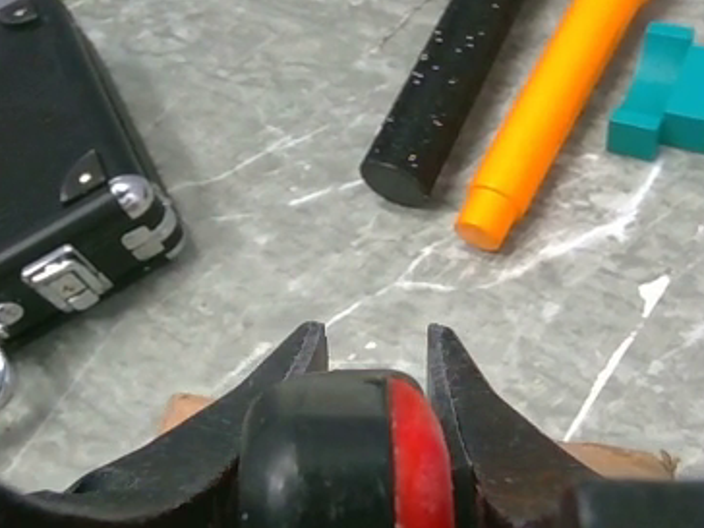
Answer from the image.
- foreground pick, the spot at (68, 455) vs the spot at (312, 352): The spot at (312, 352).
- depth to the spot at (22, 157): 0.405 m.
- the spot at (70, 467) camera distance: 0.376 m.
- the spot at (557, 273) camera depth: 0.365 m.
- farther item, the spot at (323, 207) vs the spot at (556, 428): The spot at (323, 207).
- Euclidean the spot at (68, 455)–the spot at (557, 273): 0.254 m.
